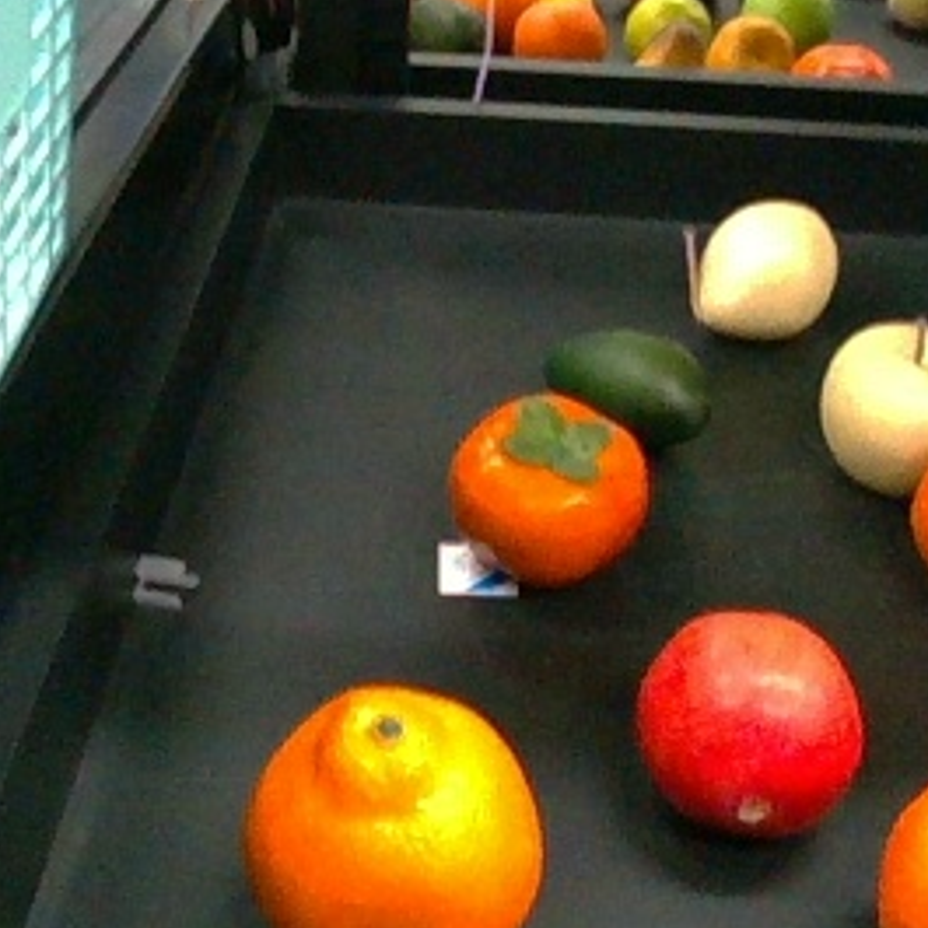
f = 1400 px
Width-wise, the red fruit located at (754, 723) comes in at 8.3 cm.
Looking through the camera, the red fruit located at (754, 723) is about 49.0 cm away.
